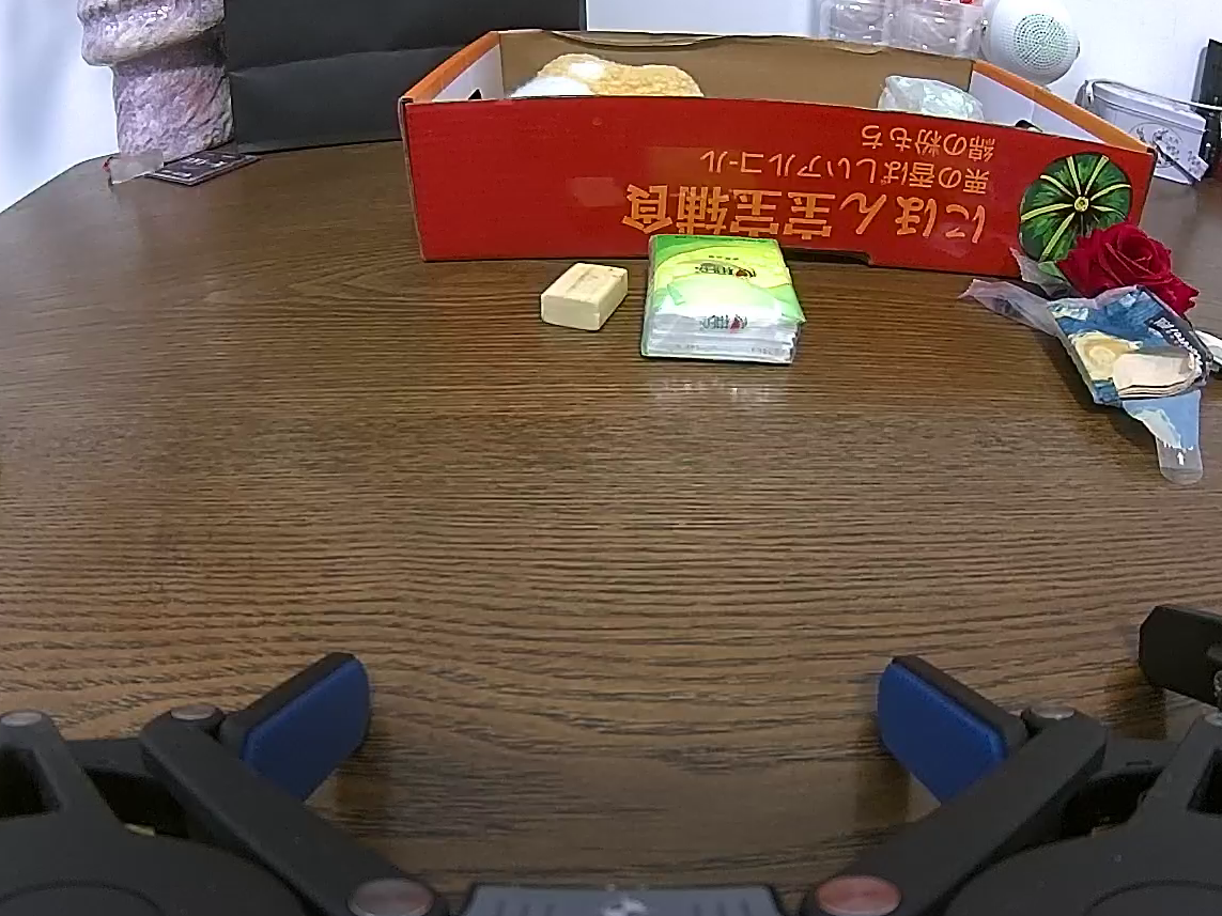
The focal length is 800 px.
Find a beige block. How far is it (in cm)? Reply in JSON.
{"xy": [585, 295], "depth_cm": 26.9}
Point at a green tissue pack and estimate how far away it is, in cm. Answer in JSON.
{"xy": [718, 298], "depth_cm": 25.0}
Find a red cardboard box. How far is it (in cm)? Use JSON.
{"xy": [740, 202], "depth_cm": 30.3}
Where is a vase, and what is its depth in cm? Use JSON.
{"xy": [152, 10], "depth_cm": 41.6}
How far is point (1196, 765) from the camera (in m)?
0.070
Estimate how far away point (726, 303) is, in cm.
24.9
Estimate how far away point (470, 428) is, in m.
0.229
